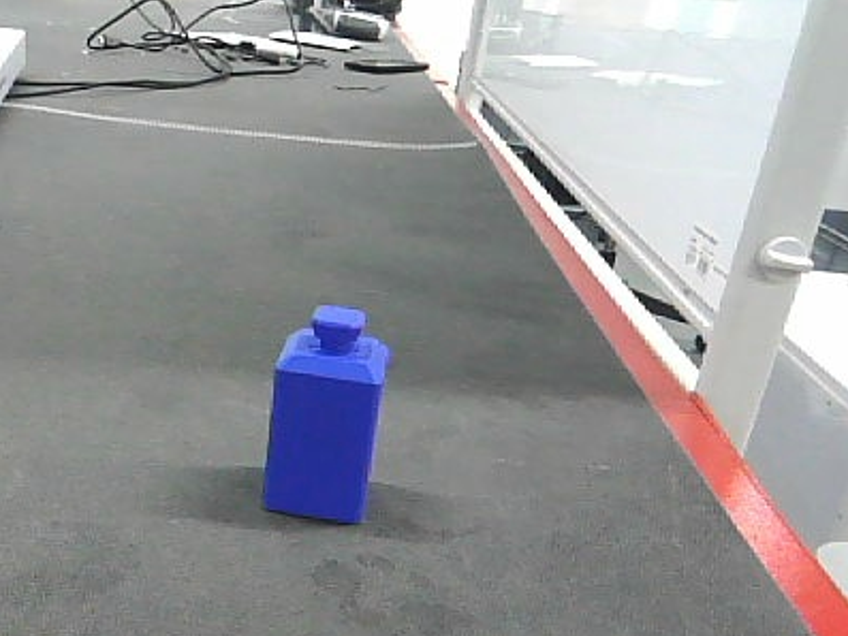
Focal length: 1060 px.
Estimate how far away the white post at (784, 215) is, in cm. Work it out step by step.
Actual size ≈ 3.8 cm
Edges: (748, 205), (816, 225)
Size in pixels = √((816 − 748)² + (225 − 205)²) = 71 px
Distance from the camera = focal length × actual size ÷ size in pixels = 1060 × 3.8 ÷ 71 = 56.7 cm
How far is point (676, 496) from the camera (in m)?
0.530
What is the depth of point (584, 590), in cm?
44.5
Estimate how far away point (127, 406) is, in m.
0.571
